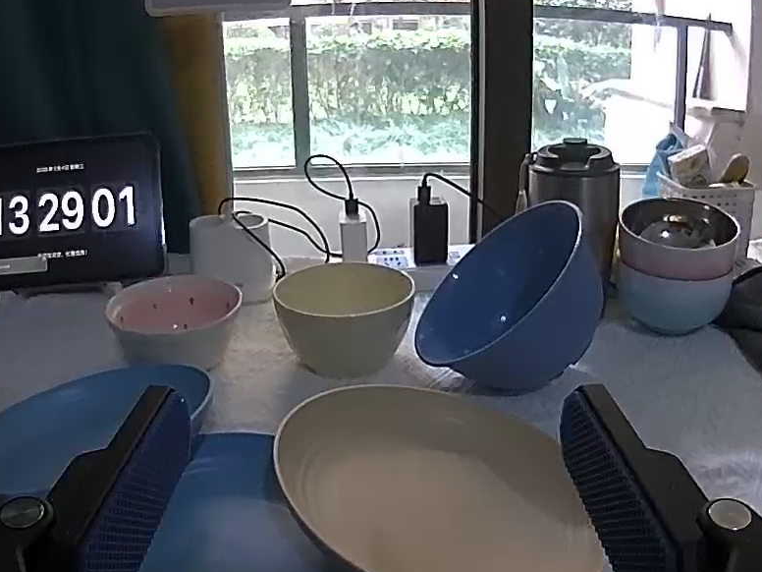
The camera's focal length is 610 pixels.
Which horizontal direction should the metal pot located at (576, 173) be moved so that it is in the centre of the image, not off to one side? left
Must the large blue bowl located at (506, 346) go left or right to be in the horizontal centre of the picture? left
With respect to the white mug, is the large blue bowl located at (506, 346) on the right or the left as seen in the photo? right
